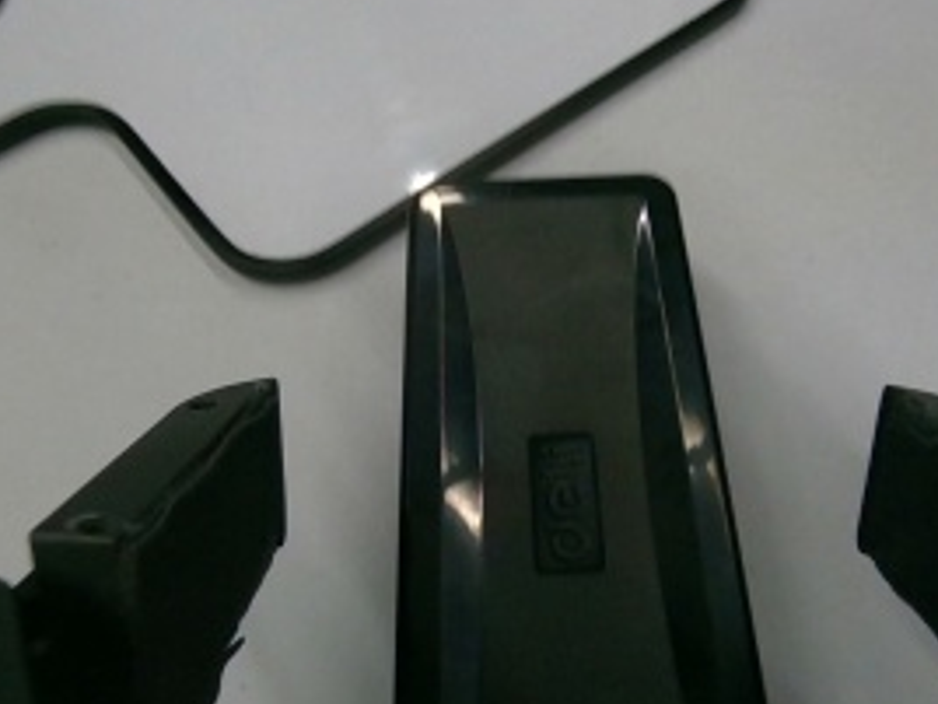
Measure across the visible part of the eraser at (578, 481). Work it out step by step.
Actual size ≈ 4.7 cm
Opposite edges: (404, 481), (726, 481)
Size in the image = 726 − 404 = 322 px
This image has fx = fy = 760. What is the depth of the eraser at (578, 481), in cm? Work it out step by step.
Distance = focal length × actual size ÷ size in the image = 760 × 4.7 ÷ 322 = 11.1 cm
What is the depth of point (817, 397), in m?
0.146
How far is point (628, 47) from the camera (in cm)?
18.8
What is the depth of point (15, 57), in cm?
19.1
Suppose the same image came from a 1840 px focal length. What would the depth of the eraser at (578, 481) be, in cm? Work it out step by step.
Distance = focal length × actual size ÷ size in the image = 1840 × 4.7 ÷ 322 = 26.9 cm
